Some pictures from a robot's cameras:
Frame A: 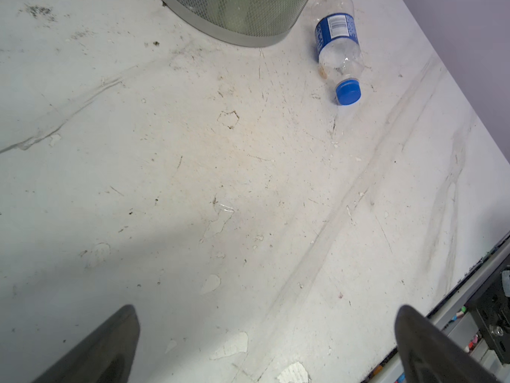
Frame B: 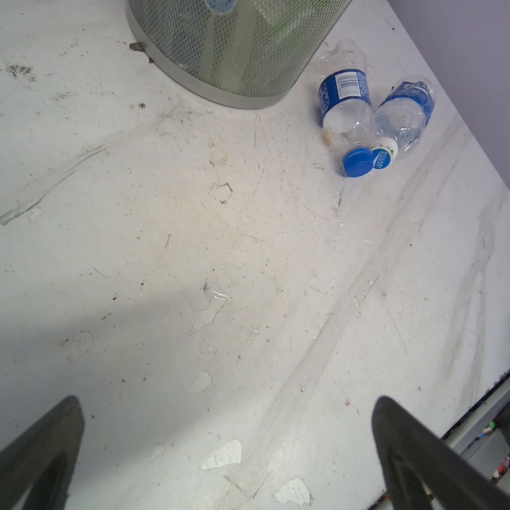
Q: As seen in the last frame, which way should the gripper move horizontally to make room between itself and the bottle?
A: left
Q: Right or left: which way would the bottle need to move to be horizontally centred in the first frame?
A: left
